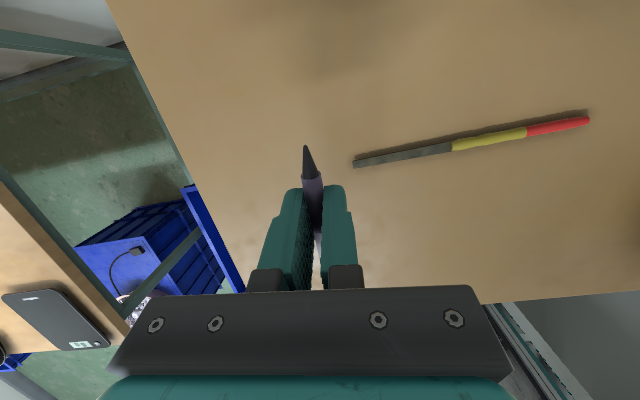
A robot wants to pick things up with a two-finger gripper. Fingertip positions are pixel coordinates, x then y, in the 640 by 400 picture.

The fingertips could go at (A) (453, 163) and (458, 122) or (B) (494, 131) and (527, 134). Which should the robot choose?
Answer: A

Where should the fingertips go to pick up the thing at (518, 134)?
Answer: [[459, 160], [461, 124]]

